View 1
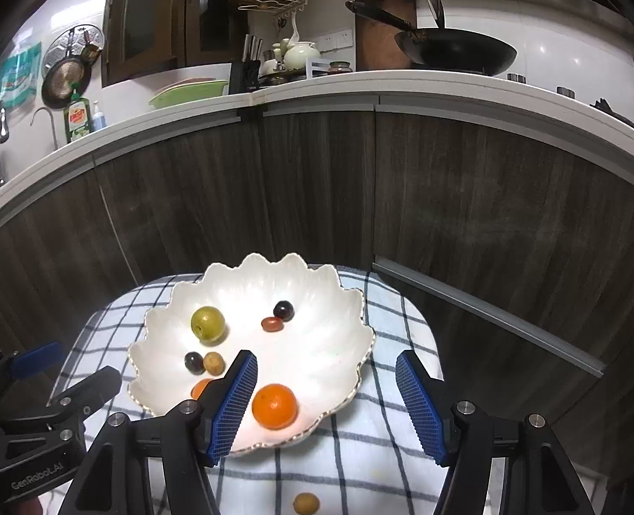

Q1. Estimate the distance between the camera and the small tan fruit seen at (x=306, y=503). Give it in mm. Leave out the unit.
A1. 146

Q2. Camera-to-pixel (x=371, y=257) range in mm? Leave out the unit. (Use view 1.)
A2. 589

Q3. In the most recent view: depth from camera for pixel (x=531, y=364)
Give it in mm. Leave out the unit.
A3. 371

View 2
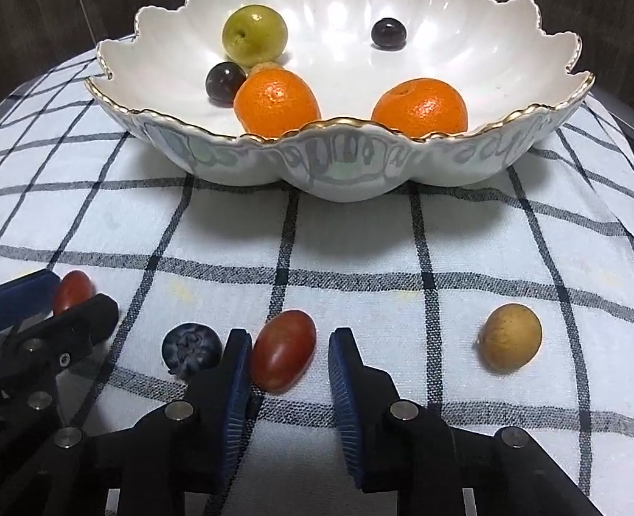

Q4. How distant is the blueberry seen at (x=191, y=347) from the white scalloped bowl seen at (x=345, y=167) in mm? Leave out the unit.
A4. 77

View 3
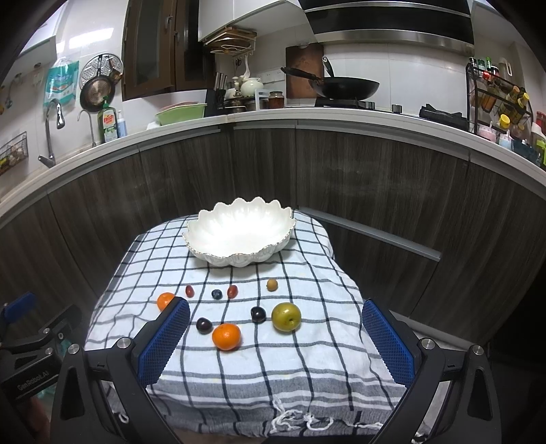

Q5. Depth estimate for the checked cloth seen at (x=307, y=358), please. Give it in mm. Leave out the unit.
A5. 268

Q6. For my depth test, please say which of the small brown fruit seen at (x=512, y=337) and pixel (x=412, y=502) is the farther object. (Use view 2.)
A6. small brown fruit seen at (x=512, y=337)

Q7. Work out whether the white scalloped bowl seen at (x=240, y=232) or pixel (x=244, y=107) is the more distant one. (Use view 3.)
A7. pixel (x=244, y=107)

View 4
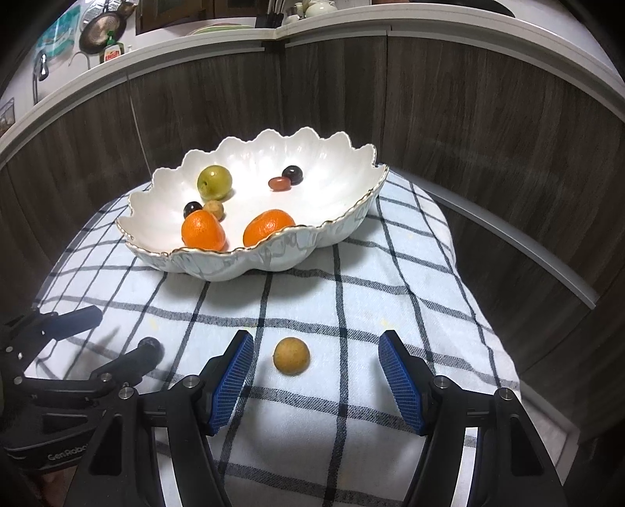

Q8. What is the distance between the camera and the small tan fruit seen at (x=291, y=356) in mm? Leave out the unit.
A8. 134

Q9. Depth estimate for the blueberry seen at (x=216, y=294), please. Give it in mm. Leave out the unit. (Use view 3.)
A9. 387

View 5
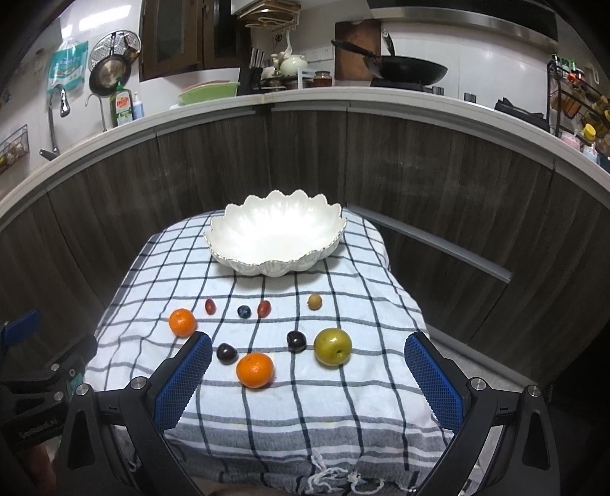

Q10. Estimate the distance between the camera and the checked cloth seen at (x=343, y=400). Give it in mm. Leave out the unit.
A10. 241

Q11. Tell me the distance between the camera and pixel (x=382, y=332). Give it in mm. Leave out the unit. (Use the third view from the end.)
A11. 83

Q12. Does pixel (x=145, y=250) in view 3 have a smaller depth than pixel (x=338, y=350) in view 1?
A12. nope

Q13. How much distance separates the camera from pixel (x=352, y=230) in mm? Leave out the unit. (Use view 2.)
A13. 163

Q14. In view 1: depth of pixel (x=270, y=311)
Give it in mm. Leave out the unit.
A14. 367

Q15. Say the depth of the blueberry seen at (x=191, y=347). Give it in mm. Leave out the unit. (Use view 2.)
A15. 118

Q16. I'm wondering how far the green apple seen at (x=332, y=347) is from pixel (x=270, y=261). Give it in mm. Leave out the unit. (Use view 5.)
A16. 157

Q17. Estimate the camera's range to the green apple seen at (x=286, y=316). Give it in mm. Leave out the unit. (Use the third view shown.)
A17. 306

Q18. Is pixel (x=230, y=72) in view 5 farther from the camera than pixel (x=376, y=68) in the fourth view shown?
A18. yep

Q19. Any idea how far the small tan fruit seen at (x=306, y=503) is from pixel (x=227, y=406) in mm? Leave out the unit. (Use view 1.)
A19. 165

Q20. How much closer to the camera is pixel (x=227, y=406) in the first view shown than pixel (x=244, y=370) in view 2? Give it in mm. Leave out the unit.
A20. 28

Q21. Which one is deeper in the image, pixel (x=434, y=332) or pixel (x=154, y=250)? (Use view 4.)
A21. pixel (x=154, y=250)

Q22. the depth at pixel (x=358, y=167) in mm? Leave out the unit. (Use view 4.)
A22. 252

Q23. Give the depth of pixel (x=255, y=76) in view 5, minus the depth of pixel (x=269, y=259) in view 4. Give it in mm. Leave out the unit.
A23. 825

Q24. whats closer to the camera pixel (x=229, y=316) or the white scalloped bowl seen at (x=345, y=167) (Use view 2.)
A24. white scalloped bowl seen at (x=345, y=167)

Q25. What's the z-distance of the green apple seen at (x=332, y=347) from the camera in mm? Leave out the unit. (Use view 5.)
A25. 264

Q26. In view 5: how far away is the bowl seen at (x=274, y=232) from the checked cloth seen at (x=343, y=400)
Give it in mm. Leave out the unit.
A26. 394

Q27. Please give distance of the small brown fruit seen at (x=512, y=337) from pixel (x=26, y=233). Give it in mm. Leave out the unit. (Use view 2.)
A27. 243

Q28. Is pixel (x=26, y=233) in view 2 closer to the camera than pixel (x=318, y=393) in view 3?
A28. yep

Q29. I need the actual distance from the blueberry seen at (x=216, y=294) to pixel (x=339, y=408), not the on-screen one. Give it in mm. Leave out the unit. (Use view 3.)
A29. 297

